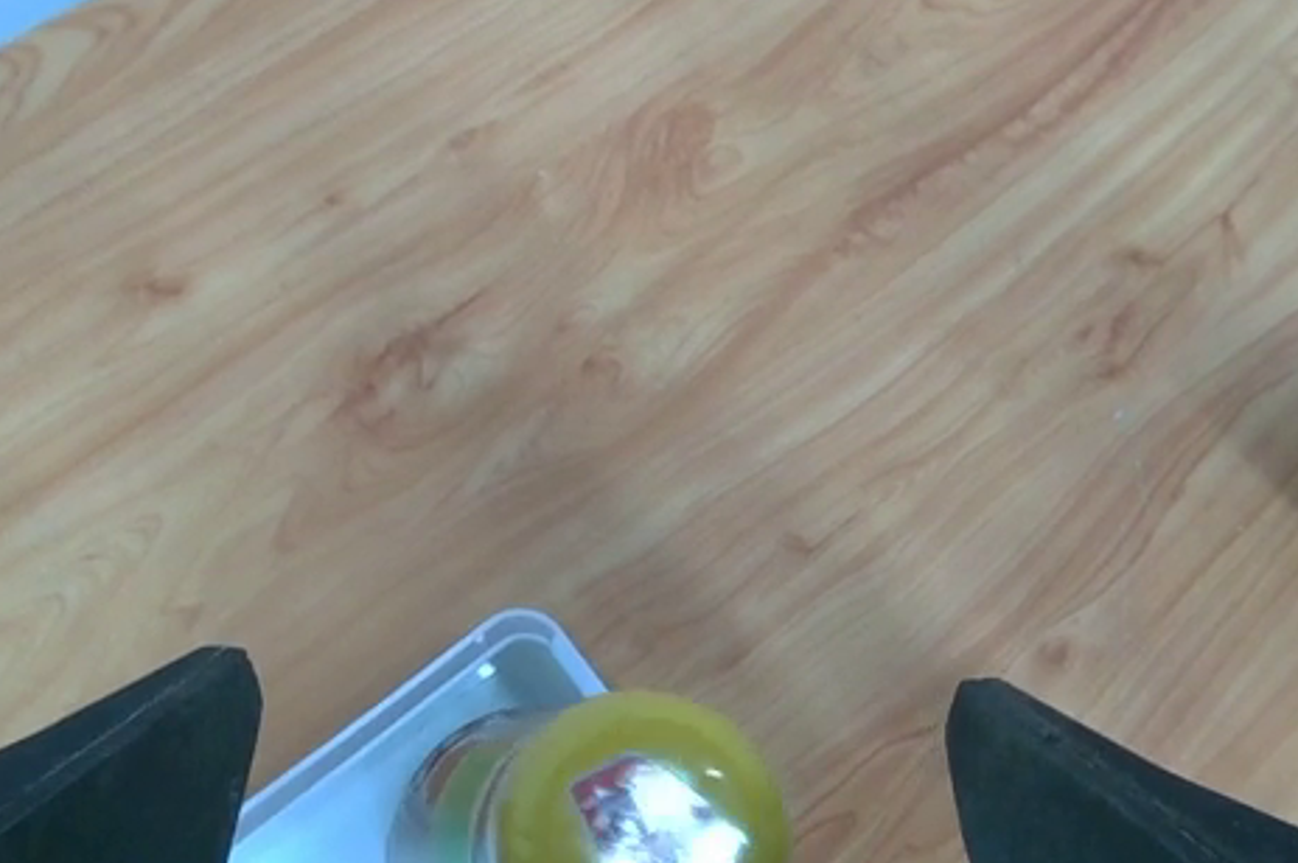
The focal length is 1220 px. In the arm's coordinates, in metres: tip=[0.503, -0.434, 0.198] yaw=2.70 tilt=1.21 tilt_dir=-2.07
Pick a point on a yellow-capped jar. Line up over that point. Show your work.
Yellow-capped jar: pixel (592, 819)
Going straight down, the gripper lands at: (596, 687)
Offset right in the picture ≈ -0.003 m
Offset up in the picture ≈ -0.018 m
Picture right, in the arm's axes = (cos(yaw), sin(yaw)) = (cos(2.70), sin(2.70)) = (-0.904, 0.427)
Picture up, in the arm's axes = (-sin(yaw), cos(yaw)) = (-0.427, -0.904)
Move = offset right × picture right + offset up × picture up = -0.003 × (-0.904, 0.427) + (-0.018) × (-0.427, -0.904) = (0.010, 0.015) m
New position = tip + move = (0.503, -0.434) + (0.010, 0.015) = (0.513, -0.419) m
Distance to move = √(0.010² + 0.015²) = 0.018 m
Lined up to begin with (within 0.02 m)? 0.018 < 0.02, so yes
